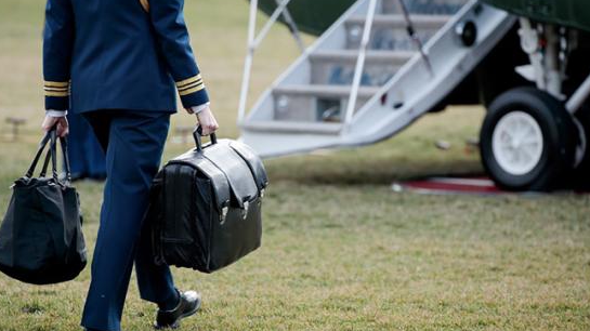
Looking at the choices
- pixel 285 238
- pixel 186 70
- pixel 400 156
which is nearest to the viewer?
pixel 186 70

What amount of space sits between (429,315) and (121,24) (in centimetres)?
246

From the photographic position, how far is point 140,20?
1038 cm

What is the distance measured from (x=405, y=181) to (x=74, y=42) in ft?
41.0

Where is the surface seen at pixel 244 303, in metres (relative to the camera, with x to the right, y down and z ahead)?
(-0.25, 0.67, 12.59)

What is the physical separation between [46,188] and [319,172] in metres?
13.9

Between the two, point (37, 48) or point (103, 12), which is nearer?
point (103, 12)

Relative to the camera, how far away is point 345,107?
71.3ft

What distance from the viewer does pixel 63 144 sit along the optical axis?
1082 centimetres

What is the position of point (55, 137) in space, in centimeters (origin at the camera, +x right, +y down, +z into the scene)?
(-99, -11, 1079)

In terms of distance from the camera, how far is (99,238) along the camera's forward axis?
10.6m

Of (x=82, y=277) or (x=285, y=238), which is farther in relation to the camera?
(x=285, y=238)

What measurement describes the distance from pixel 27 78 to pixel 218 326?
3283 centimetres

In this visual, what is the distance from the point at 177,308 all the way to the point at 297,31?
13.1m

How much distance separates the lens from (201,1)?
259ft

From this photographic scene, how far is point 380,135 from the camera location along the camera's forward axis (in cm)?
2083

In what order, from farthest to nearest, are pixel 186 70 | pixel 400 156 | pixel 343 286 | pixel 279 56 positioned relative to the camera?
pixel 279 56, pixel 400 156, pixel 343 286, pixel 186 70

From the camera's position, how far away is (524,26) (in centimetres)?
2037

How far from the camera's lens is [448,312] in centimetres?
1220

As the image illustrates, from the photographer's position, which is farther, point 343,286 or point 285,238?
point 285,238

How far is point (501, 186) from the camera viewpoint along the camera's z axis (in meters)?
20.8

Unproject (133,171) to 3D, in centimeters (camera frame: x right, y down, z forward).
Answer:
(-64, 2, 1043)

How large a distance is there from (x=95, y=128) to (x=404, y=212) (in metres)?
8.18
